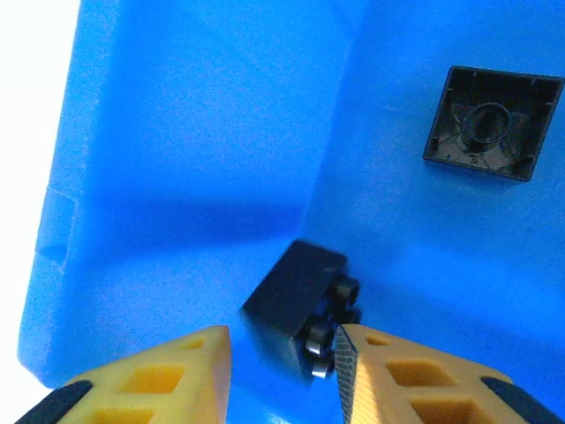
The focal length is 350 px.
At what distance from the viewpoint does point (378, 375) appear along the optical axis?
2.51 inches

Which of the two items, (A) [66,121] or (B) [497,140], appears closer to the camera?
(A) [66,121]

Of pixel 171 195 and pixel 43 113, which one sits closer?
pixel 171 195

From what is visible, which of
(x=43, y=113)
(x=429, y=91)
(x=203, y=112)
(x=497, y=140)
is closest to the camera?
(x=203, y=112)

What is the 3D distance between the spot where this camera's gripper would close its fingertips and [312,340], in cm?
2.2

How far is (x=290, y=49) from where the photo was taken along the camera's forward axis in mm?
109

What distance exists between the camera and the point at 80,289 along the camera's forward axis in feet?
0.23

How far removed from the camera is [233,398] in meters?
0.12

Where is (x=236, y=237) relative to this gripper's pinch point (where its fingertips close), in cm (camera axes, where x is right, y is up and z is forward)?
(-1.5, 2.7, 2.1)

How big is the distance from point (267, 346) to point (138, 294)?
0.177 ft

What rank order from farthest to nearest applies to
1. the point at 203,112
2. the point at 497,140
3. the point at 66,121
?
the point at 497,140 → the point at 203,112 → the point at 66,121

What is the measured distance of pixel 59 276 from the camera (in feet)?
0.21

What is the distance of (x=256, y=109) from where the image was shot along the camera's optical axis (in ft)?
0.34

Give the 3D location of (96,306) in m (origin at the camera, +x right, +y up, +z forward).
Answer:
(-0.039, -0.020, 0.074)

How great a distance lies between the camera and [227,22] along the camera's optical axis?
8.2cm

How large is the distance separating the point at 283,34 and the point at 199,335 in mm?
88

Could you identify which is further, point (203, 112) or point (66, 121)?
point (203, 112)

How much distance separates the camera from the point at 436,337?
13.7 centimetres

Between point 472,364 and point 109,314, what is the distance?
0.253 ft

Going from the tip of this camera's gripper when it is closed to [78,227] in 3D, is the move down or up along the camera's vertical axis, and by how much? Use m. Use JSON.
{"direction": "up", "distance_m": 0.032}

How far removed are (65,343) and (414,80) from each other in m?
0.14

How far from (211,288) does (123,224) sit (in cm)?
4.4

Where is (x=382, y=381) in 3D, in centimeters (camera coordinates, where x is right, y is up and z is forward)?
(1.9, -3.0, 6.2)

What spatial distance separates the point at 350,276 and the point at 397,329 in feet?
0.09

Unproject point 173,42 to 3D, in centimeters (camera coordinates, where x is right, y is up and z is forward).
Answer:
(-2.1, 3.5, 7.0)

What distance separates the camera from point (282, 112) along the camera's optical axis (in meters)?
0.12

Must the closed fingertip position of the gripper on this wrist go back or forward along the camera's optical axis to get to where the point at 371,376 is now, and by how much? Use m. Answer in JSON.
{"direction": "back", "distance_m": 0.029}
